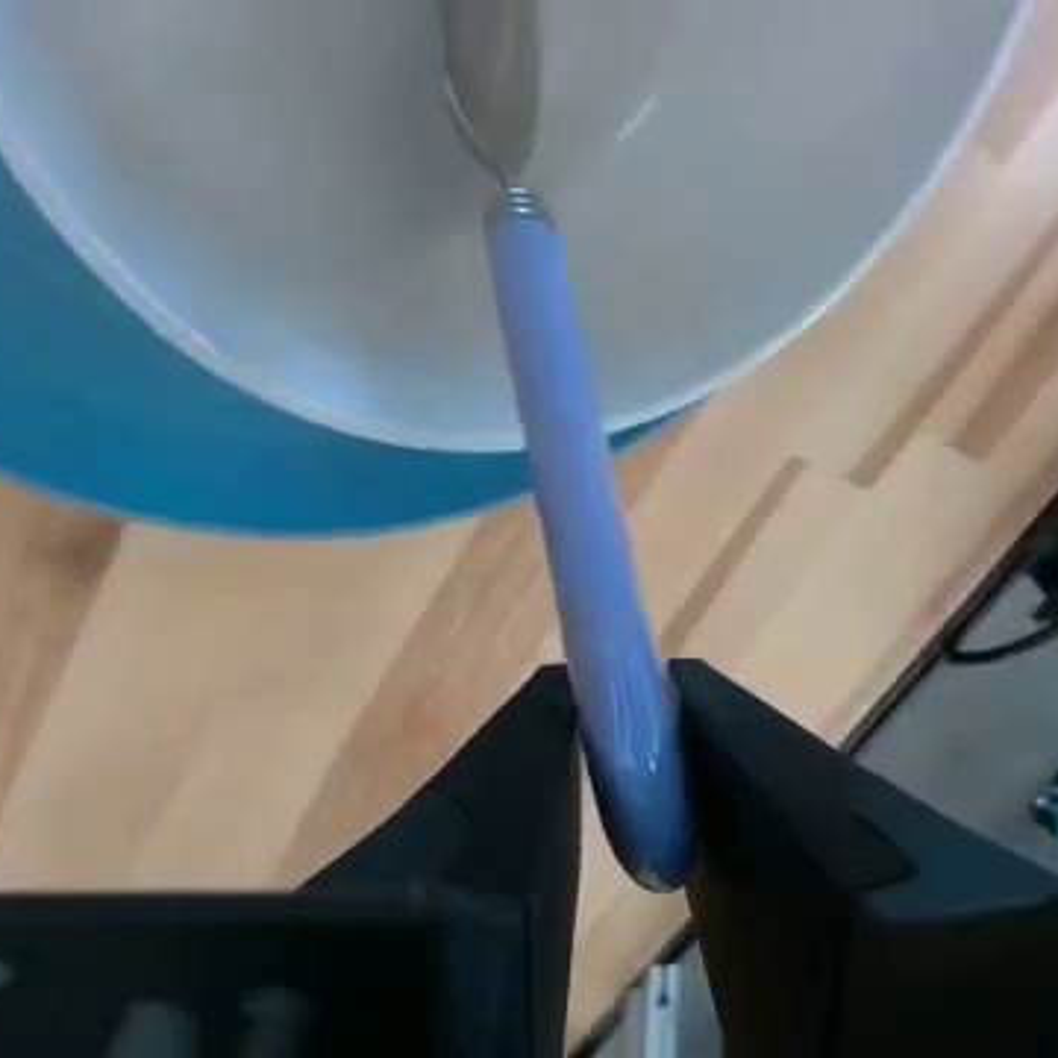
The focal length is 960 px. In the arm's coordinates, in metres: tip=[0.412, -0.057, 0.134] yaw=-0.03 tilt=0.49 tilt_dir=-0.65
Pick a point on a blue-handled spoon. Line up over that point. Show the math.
Blue-handled spoon: at (565, 501)
Where the gripper would land: (454, 471)
Error right in the picture ≈ -0.003 m
Error up in the picture ≈ 0.025 m (measured in the arm's xy plane; from this camera angle, the point appears below the landing spot)
Picture right, in the arm's axes = (cos(yaw), sin(yaw)) = (cos(-0.03), sin(-0.03)) = (1.000, -0.030)
Picture up, in the arm's axes = (-sin(yaw), cos(yaw)) = (0.030, 1.000)
Move = error right × picture right + error up × picture up = -0.003 × (1.000, -0.030) + 0.025 × (0.030, 1.000) = (-0.002, 0.025) m
New position = tip + move = (0.412, -0.057) + (-0.002, 0.025) = (0.410, -0.032) m
Length of the move = √((-0.002)² + 0.025²) = 0.025 m
Lined up before moving (within 0.02 m)? 0.025 ≥ 0.02, so no
